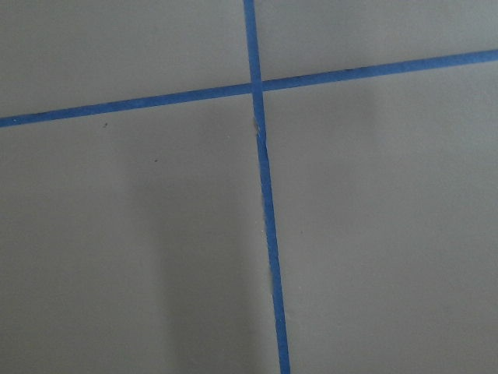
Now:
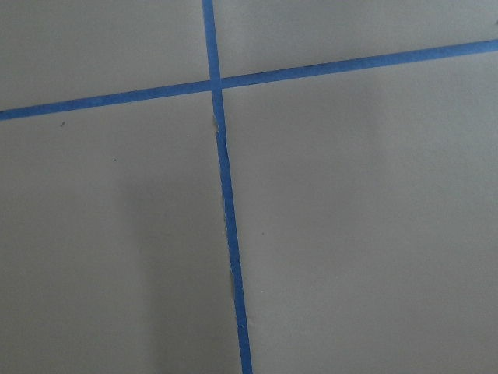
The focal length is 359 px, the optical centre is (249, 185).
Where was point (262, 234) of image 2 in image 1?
[300, 232]
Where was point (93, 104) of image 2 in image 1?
[136, 106]
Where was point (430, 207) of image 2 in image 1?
[464, 207]
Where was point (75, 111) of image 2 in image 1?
[117, 113]
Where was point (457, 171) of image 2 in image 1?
[491, 172]
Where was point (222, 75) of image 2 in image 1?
[262, 78]
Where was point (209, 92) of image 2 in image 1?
[250, 94]
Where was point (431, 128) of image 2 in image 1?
[466, 131]
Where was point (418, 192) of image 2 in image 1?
[452, 193]
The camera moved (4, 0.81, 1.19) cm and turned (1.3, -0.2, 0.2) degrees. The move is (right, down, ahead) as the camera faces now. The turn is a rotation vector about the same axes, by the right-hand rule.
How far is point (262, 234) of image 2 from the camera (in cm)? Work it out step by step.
Match in image 1: (300, 232)
Lens distortion: small
Corrected for the turn = (300, 232) rotated by (-1.3, 0.2, -0.2) degrees = (302, 240)
Shift in x = 302 − 262 = 40 px
Pixels from centre = 302 − 249 = 53 px
Depth = (focal length × move right − pixels from centre × move ahead) ÷ shift = (359 × 4 − 53 × 1.19) ÷ 40 = (1436 − 63.07) ÷ 40 = 1372.93 ÷ 40 = 34.3 cm
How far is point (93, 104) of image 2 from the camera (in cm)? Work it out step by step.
Match in image 1: (136, 106)
Lens distortion: small
Corrected for the turn = (136, 106) rotated by (-1.3, 0.2, -0.2) degrees = (138, 115)
Shift in x = 138 − 93 = 45 px
Pixels from centre = 138 − 249 = -111 px
Depth = (focal length × move right − pixels from centre × move ahead) ÷ shift = (359 × 4 − (-111) × 1.19) ÷ 45 = (1436 − (-132.09)) ÷ 45 = 1568.09 ÷ 45 = 34.8 cm
